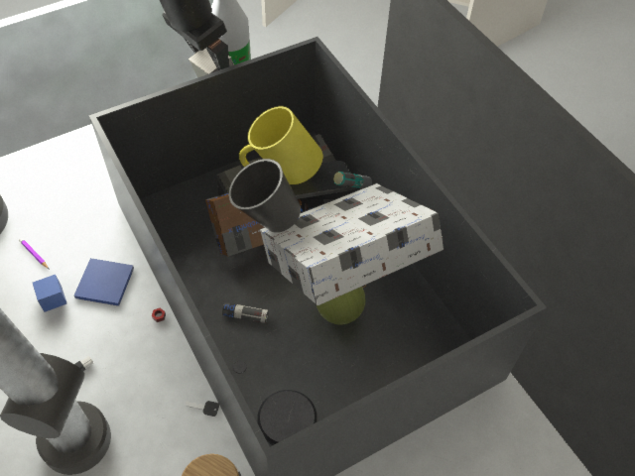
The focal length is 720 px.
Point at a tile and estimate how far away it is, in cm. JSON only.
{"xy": [104, 282], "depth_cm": 116.8}
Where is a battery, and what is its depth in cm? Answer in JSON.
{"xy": [245, 312], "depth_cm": 112.5}
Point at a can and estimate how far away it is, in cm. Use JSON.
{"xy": [285, 415], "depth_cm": 101.4}
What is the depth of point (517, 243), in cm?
153.0
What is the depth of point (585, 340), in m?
1.46
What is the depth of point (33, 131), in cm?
155.8
